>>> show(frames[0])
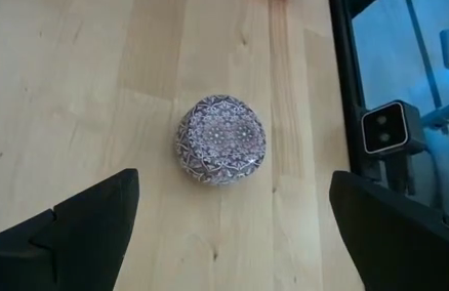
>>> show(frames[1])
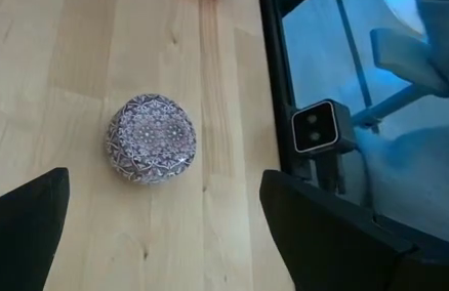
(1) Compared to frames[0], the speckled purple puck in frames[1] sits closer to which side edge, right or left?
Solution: left
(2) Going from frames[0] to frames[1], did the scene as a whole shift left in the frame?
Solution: yes
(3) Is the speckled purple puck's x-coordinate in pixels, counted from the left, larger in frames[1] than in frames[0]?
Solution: no
